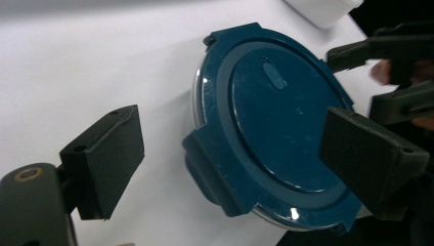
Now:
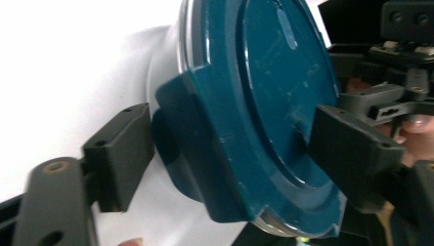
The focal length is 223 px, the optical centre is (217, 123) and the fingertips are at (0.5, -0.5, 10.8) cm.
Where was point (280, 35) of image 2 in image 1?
[267, 83]
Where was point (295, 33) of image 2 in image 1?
[284, 75]
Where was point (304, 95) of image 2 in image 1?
[300, 121]
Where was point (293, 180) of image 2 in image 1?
[287, 186]
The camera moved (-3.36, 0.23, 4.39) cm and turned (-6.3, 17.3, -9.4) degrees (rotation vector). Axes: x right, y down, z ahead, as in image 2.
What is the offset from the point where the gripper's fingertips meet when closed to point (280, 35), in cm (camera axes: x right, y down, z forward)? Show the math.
Match in image 1: (267, 83)
Lens distortion: small
Without the rotation = (267, 83) rotated by (6.3, -17.3, 9.4) degrees = (207, 62)
Parallax in x = 207 - 280 = -73 px
Pixels from centre = 207 - 217 = -10 px
Depth = (focal length * move right - pixels from centre * move ahead) / parallax = (223 * (-3.36) - (-10) * 4.39) / (-73) = (-749.28 - (-43.9)) / (-73) = -705.38 / (-73) = 9.7 cm
Right of the camera = (x - centre x) * depth / focal length = (280 - 217) * 9.7 / 223 = 2.7 cm
Down from the camera = (y - centre y) * depth / focal length = (35 - 123) * 9.7 / 223 = -3.8 cm
Offset = (right, down, depth) - fingertips = (2.7, -3.8, 9.7) - (0.5, -0.5, 10.8) = (2.2, -3.3, -1.1) cm
Would closing now pinch that exact spot? no
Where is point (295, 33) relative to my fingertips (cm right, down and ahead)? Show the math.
Match in image 1: (284, 75)
Lens distortion: small
Without the rotation = (284, 75) rotated by (6.3, -17.3, 9.4) degrees = (225, 58)
Parallax in x = 225 - 295 = -70 px
Pixels from centre = 225 - 217 = 8 px
Depth = (focal length * move right - pixels from centre * move ahead) / parallax = (223 * (-3.36) - 8 * 4.39) / (-70) = (-749.28 - 35.12) / (-70) = -784.4 / (-70) = 11.2 cm
Right of the camera = (x - centre x) * depth / focal length = (295 - 217) * 11.2 / 223 = 3.9 cm
Down from the camera = (y - centre y) * depth / focal length = (33 - 123) * 11.2 / 223 = -4.5 cm
Offset = (right, down, depth) - fingertips = (3.9, -4.5, 11.2) - (0.5, -0.5, 10.8) = (3.4, -4.0, 0.4) cm
Would closing now pinch that exact spot? no
